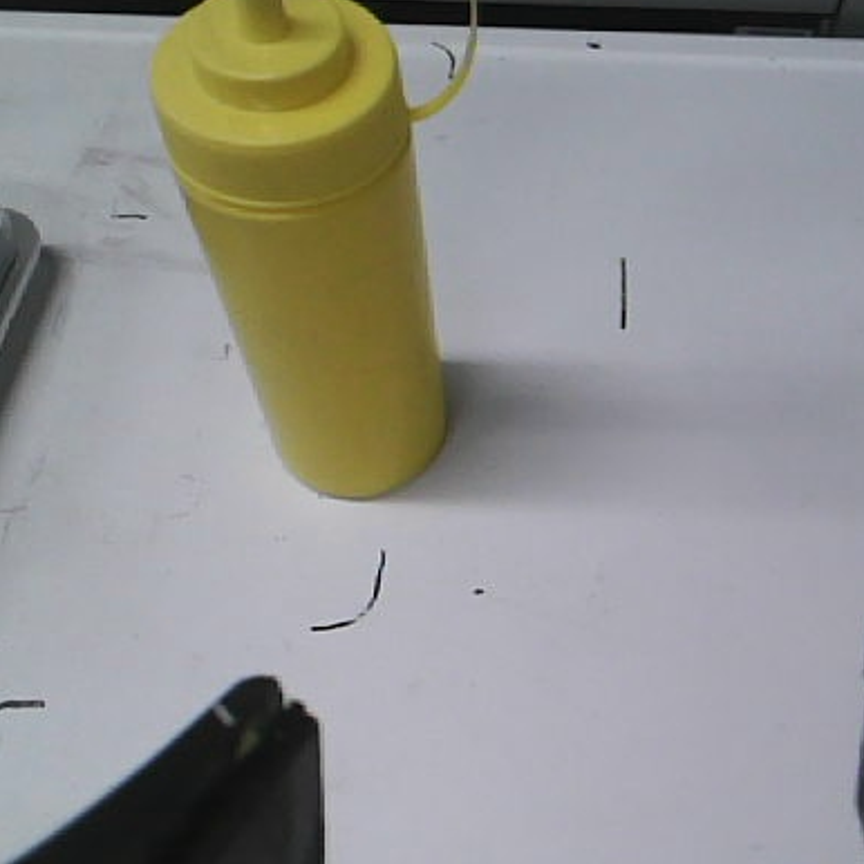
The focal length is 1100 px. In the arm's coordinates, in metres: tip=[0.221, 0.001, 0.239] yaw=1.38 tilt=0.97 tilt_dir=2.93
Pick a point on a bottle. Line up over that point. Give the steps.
Bottle: pixel (278, 90)
Spot straight below the gripper: below the image
Error right in the image ~ -0.067 m
Error up in the image ~ 0.176 m
Image right, in the arm's axes = (cos(yaw), sin(yaw)) = (cos(1.38), sin(1.38)) = (0.190, 0.982)
Image up, in the arm's axes = (-sin(yaw), cos(yaw)) = (-0.982, 0.190)
Move = error right * image right + error up * image up = -0.067 * (0.190, 0.982) + 0.176 * (-0.982, 0.190) = (-0.186, -0.032) m
New position = tip + move = (0.221, 0.001) + (-0.186, -0.032) = (0.035, -0.031) m
Distance to move = sqrt((-0.186)**2 + (-0.032)**2) = 0.189 m
Lined up to begin with (within 0.02 m)? 0.189 >= 0.02, so no
